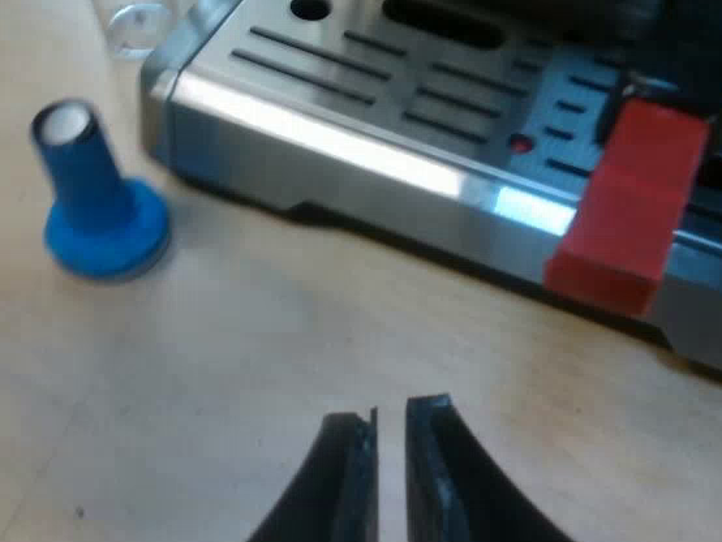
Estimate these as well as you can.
(1) What's the camera's distance to the blue knobbed tamper located at 91,205? (in metres) Digits only.
Solution: 0.32
(2) Tell me the distance from the viewpoint to pixel 141,416. (in metres) Digits only.
Solution: 0.31
(3) For the log: distance between pixel 76,231 and pixel 256,115? (in metres) Digits only.
Solution: 0.09
